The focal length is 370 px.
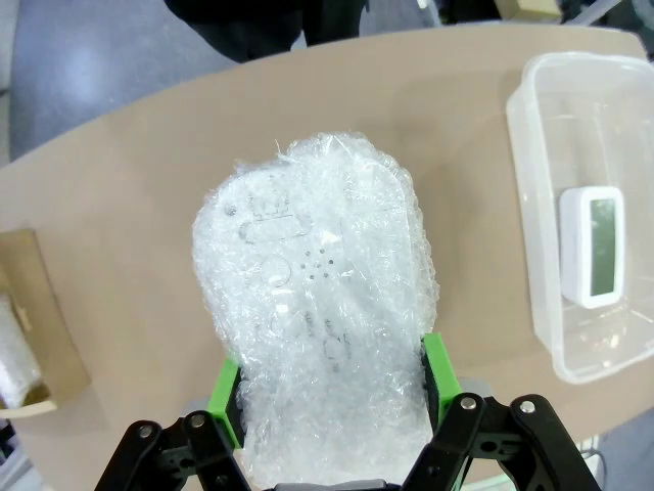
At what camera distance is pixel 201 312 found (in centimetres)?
41.7

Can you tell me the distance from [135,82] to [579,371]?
1.632 meters

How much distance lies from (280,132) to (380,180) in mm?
293

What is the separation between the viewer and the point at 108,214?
40.6cm

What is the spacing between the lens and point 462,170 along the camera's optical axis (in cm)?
38.3

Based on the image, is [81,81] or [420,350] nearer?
[420,350]

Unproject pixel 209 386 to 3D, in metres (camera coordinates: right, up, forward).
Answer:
(-0.152, -0.169, 0.431)

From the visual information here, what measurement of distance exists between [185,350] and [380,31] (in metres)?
1.274

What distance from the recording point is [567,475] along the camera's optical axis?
0.217 feet

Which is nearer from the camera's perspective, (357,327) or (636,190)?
(357,327)

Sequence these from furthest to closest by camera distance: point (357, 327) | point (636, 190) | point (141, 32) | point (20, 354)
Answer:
point (141, 32)
point (20, 354)
point (636, 190)
point (357, 327)

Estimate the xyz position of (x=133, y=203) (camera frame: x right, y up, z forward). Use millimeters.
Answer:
(-238, 59, 403)

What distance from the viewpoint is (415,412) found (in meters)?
0.128

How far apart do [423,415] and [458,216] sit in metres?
0.299

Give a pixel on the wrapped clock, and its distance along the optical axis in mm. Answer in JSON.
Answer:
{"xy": [318, 308], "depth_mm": 123}

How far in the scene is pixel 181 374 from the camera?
0.431m

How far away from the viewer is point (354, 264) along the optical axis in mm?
122

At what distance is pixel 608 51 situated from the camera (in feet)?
1.141
